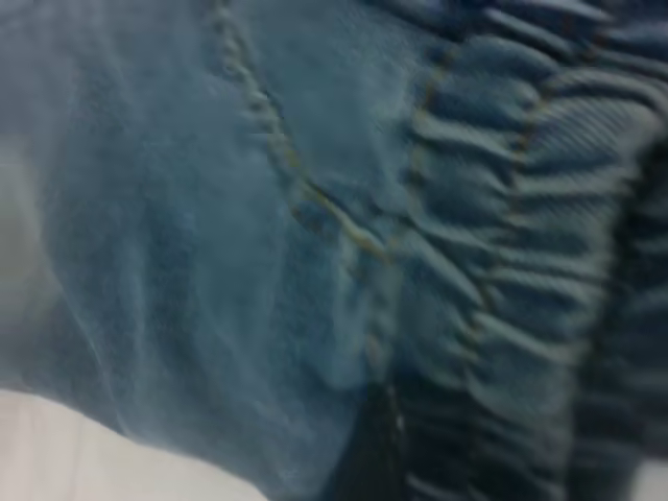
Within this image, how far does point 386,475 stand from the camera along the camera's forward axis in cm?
9.1

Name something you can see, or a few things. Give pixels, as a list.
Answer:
- gathered elastic waistband (501,262)
